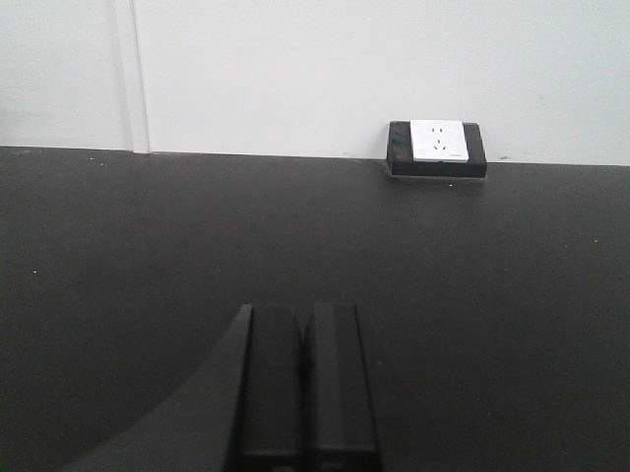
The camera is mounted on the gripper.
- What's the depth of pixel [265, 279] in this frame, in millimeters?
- 483 millimeters
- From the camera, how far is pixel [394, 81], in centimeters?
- 80.7 centimeters
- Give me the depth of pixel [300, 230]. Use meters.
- 0.591 meters
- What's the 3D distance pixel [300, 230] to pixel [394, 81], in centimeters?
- 35.8 centimeters
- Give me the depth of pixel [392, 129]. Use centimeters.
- 84.0 centimeters
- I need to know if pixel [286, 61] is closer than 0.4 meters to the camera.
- no
